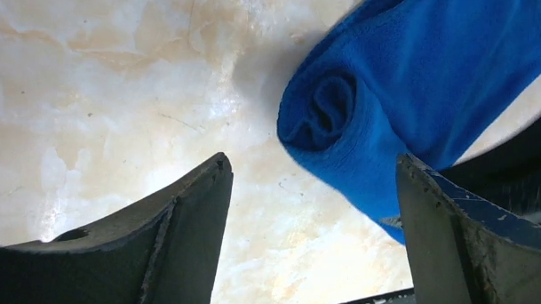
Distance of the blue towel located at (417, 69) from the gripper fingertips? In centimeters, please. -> 11.2
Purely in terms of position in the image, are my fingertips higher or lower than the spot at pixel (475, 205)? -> higher
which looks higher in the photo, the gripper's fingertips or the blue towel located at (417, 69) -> the blue towel located at (417, 69)
